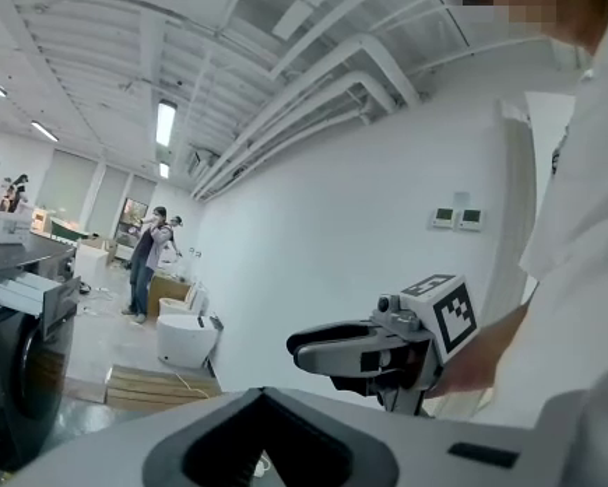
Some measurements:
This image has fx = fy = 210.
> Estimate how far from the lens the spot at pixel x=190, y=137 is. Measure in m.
About 2.958 metres.
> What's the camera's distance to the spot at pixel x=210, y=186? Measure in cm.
About 393.2 centimetres.
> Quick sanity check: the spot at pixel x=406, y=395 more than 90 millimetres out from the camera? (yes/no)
Yes.
